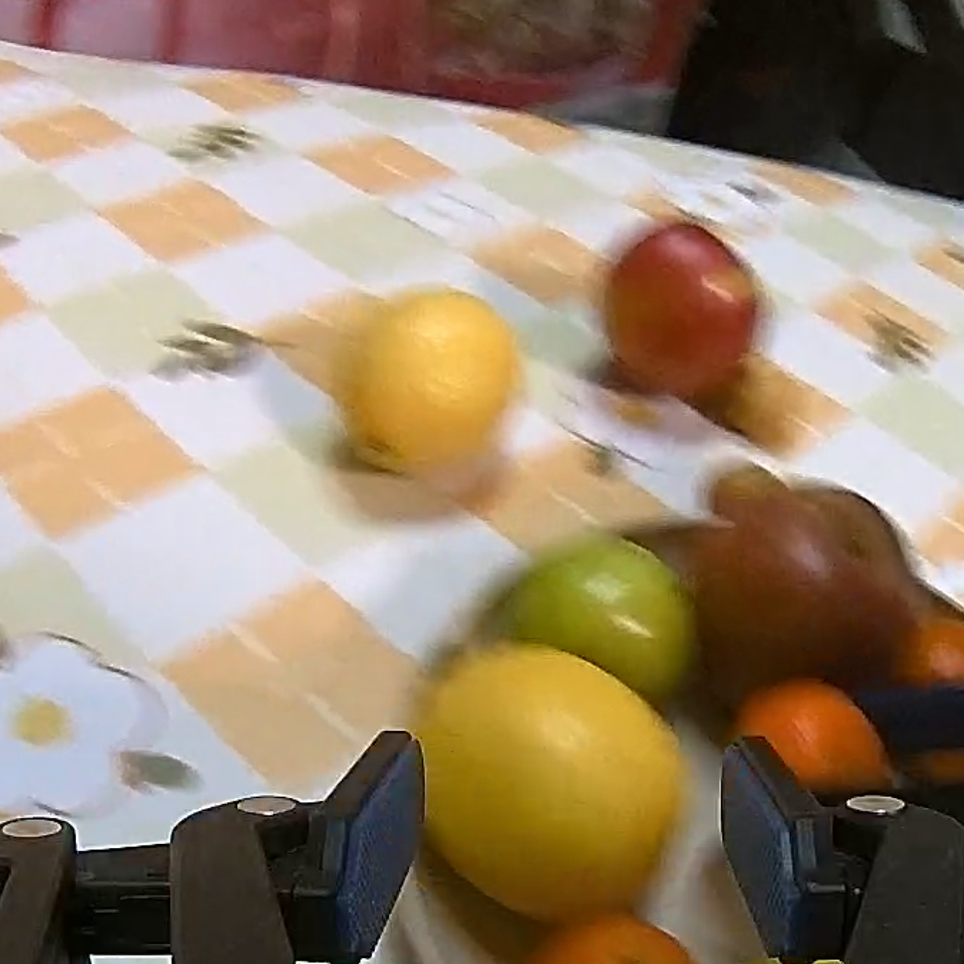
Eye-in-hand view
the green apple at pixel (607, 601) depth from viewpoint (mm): 254
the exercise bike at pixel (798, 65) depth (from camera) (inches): 54.7
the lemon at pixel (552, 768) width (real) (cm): 5.6
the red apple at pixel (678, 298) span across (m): 0.057
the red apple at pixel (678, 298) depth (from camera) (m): 0.354
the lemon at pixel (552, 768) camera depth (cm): 20.4
